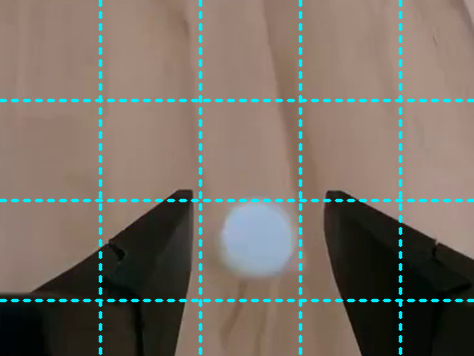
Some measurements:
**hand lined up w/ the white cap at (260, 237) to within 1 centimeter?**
Nope.

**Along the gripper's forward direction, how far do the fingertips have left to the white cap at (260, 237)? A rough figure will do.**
3 centimeters.

